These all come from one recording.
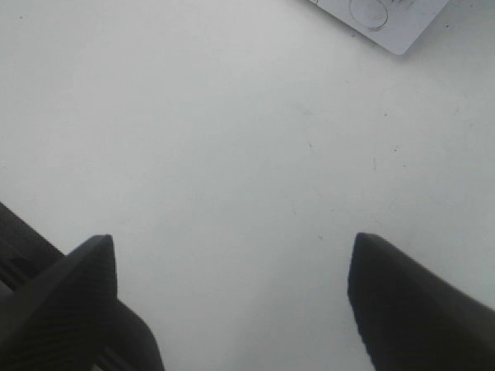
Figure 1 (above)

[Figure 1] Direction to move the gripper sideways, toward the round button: right.
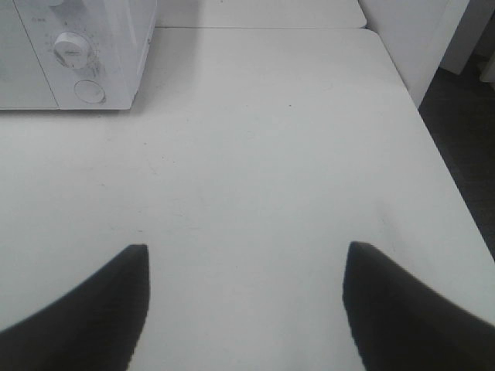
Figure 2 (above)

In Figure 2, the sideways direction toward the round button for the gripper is left.
